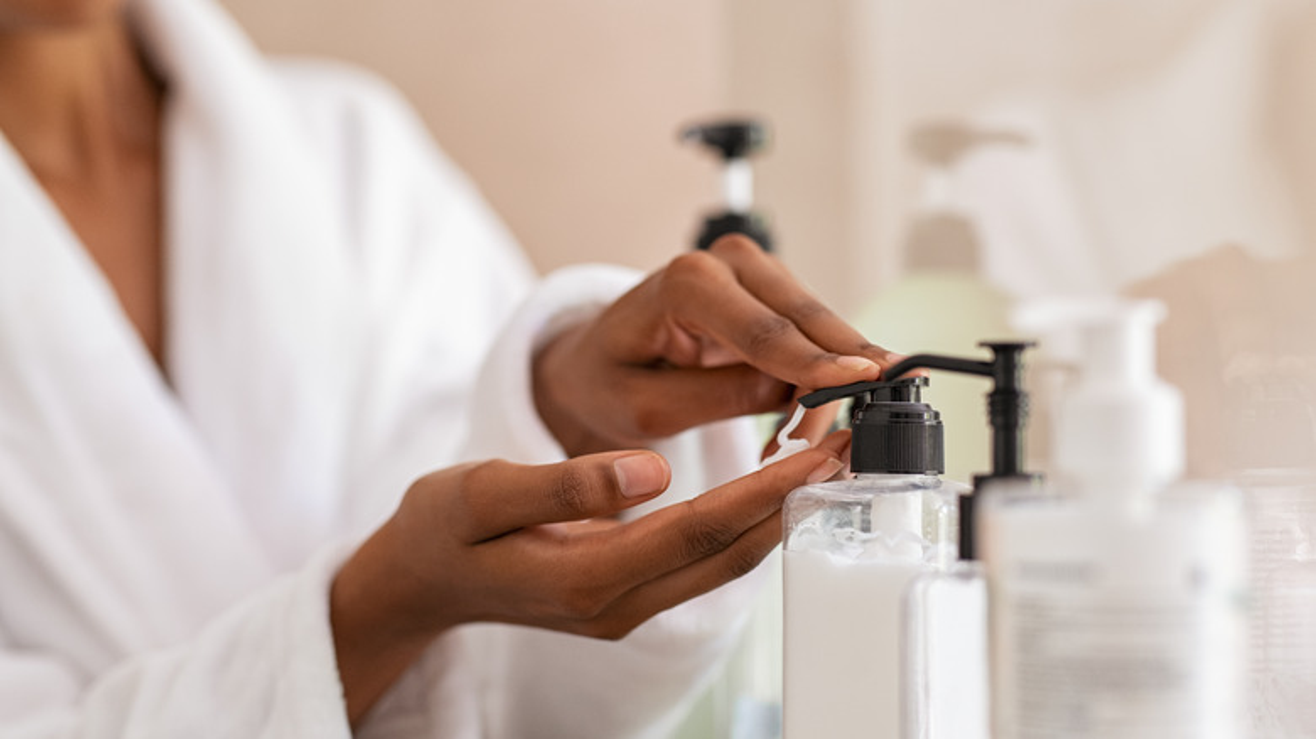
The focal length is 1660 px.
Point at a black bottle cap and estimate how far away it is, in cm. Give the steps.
Position in the image: (896, 431)
Edges: (876, 383), (915, 473)
Span in the image = sqrt((915 - 876)**2 + (473 - 383)**2) = 98 px
Real span ~ 2.7 cm
Distance = focal length * real span / span in the image = 1660 * 2.7 / 98 = 45.7 cm
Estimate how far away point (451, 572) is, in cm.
52.5
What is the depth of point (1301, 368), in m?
0.527
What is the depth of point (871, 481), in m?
0.466
